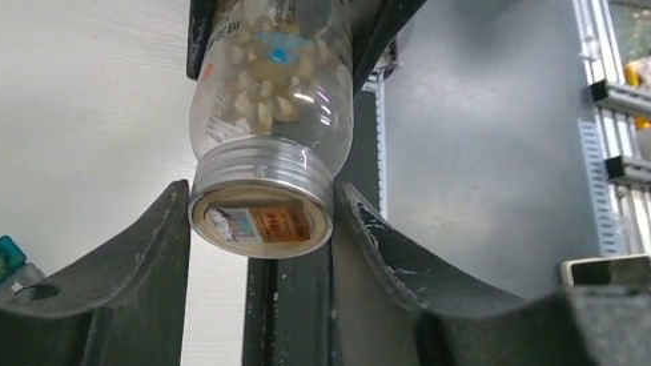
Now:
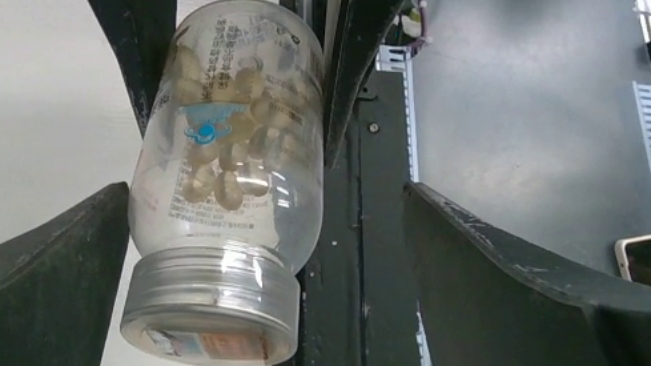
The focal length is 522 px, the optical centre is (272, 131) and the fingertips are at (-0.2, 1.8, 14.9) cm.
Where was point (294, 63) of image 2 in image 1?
[341, 19]
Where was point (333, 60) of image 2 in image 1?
[373, 23]
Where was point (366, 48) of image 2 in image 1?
[402, 16]
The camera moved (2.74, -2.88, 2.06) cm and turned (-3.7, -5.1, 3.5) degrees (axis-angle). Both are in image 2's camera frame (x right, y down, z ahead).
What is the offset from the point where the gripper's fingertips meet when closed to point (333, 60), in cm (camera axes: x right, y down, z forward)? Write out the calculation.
In image 1: (373, 23)
Lens distortion: small
With the camera's turn undone = (373, 23) rotated by (3.7, 5.1, -3.5) degrees = (416, -23)
Parallax in x = 416 − 333 = 83 px
Pixels from centre = 416 − 272 = 144 px
Depth = (focal length × move right − pixels from centre × move ahead) ÷ parallax = (522 × 2.74 − 144 × 2.06) ÷ 83 = (1430.28 − 296.64) ÷ 83 = 1133.64 ÷ 83 = 13.7 cm
Right of the camera = (x − centre x) × depth ÷ focal length = (333 − 272) × 13.7 ÷ 522 = 1.6 cm
Down from the camera = (y − centre y) × depth ÷ focal length = (60 − 131) × 13.7 ÷ 522 = -1.9 cm
From the fingertips = (right, down, depth) − fingertips = (1.6, -1.9, 13.7) − (-0.2, 1.8, 14.9) = (1.8, -3.7, -1.2) cm
Between the fingers? no
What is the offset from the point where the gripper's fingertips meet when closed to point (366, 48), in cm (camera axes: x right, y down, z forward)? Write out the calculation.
In image 1: (402, 16)
Lens distortion: small
With the camera's turn undone = (402, 16) rotated by (3.7, 5.1, -3.5) degrees = (447, -33)
Parallax in x = 447 − 366 = 81 px
Pixels from centre = 447 − 272 = 175 px
Depth = (focal length × move right − pixels from centre × move ahead) ÷ parallax = (522 × 2.74 − 175 × 2.06) ÷ 81 = (1430.28 − 360.5) ÷ 81 = 1069.78 ÷ 81 = 13.2 cm
Right of the camera = (x − centre x) × depth ÷ focal length = (366 − 272) × 13.2 ÷ 522 = 2.4 cm
Down from the camera = (y − centre y) × depth ÷ focal length = (48 − 131) × 13.2 ÷ 522 = -2.1 cm
From the fingertips = (right, down, depth) − fingertips = (2.4, -2.1, 13.2) − (-0.2, 1.8, 14.9) = (2.6, -3.9, -1.7) cm
Between the fingers? no
